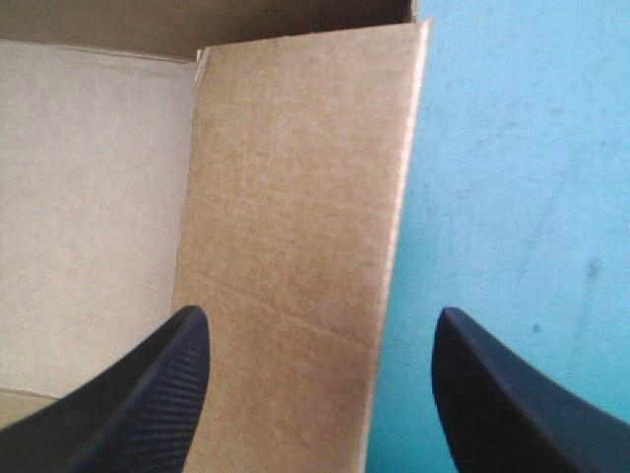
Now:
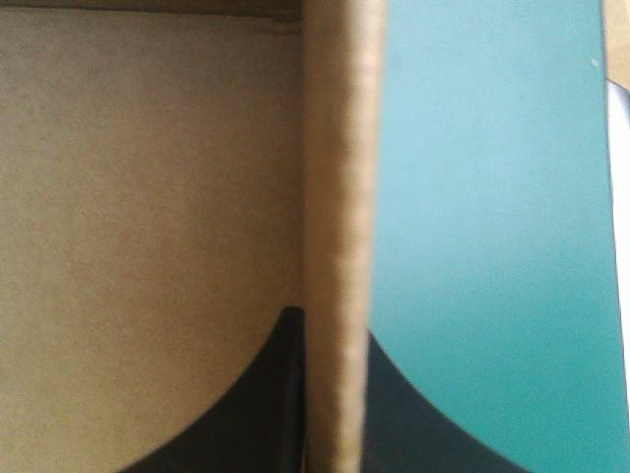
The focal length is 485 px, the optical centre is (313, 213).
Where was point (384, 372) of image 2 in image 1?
on the gripper
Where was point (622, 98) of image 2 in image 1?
out of view
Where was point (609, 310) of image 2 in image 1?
out of view
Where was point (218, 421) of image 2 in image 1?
on the gripper
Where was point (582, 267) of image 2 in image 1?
out of view
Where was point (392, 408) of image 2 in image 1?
on the gripper
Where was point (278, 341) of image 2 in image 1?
on the gripper
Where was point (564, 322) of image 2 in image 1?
out of view
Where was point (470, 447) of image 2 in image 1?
on the gripper
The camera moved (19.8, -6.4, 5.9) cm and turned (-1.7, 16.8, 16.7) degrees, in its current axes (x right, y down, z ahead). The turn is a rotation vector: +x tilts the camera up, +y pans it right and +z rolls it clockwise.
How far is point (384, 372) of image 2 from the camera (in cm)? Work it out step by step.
Same point in image 1: it moves with the camera, so can't triangulate
Depth: about 8.8 cm
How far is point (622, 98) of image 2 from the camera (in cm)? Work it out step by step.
Same point in image 1: out of view, so can't triangulate
Depth: about 27.5 cm
